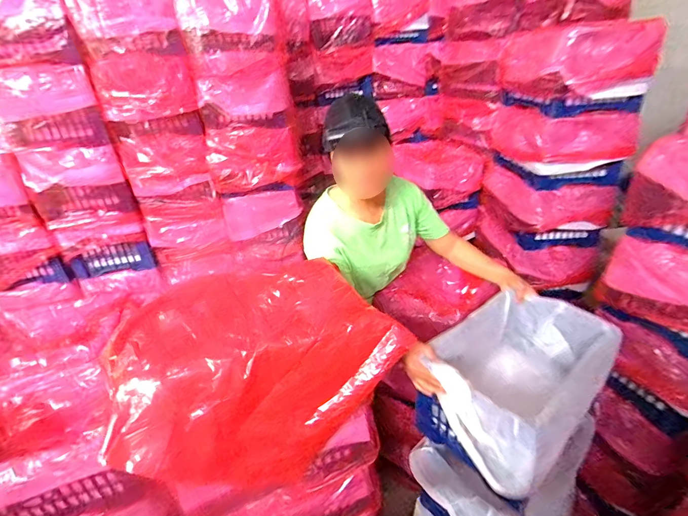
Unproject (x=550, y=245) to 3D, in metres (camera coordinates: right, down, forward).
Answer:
(0.797, -0.048, 1.383)

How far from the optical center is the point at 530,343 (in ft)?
3.324

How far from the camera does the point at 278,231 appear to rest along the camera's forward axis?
4.798ft

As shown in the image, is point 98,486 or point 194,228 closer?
point 98,486

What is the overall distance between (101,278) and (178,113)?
0.707 meters

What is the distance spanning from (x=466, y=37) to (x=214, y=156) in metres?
1.187

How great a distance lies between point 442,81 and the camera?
5.549 feet

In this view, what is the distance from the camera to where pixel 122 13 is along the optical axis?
3.314ft

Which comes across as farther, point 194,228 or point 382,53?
point 382,53

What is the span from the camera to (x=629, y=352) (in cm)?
97.7

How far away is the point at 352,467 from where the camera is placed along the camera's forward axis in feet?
2.994

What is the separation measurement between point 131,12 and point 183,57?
16.1 centimetres

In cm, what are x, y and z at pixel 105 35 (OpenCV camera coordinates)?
(-67.5, -62.9, 101.4)

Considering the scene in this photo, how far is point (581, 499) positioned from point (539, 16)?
5.701 feet

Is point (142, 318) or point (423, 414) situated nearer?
point (142, 318)

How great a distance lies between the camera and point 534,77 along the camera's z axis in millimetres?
1140

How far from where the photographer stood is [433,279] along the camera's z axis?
1.399 meters

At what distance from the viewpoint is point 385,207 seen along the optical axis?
3.393ft

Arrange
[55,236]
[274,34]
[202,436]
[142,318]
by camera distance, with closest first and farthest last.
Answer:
[202,436] → [142,318] → [274,34] → [55,236]

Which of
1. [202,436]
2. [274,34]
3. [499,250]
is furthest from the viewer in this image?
[499,250]

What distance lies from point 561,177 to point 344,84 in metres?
1.034

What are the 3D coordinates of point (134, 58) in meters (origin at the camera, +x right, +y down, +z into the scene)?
(-0.623, -0.591, 1.062)

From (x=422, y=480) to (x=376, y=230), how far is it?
68.2 centimetres
